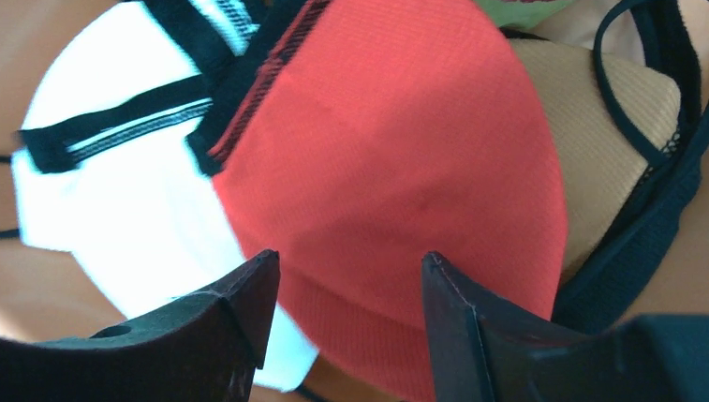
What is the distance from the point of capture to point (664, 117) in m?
0.133

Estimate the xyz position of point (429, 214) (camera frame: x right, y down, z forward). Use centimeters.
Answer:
(2.6, 0.5, 13.9)

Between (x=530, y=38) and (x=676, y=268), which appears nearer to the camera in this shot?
(x=676, y=268)

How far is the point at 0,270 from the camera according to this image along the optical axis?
165 millimetres

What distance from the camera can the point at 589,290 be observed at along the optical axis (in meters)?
0.127

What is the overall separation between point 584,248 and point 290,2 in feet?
0.448

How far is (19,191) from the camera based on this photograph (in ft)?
0.563

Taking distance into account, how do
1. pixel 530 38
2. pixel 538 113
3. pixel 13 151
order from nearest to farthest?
pixel 538 113, pixel 530 38, pixel 13 151

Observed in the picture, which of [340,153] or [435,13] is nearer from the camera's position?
[435,13]

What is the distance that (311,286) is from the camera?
0.163 metres

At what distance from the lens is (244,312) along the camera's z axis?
0.107 metres

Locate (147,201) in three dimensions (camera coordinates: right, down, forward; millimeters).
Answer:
(-88, 1, 175)

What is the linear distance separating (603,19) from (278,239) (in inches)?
5.92

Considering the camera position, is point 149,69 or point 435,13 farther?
point 149,69

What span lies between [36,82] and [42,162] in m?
0.043

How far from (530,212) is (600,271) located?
3.0 centimetres

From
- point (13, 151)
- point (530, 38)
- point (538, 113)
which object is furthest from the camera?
point (13, 151)

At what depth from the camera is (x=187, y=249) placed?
0.180 m

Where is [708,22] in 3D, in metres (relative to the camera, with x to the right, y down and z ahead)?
(0.149, -0.075, 0.166)

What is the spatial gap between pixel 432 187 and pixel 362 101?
0.128 feet

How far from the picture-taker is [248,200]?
165 millimetres

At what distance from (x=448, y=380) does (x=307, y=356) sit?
3.86 inches

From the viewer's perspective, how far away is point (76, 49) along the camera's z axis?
174 mm
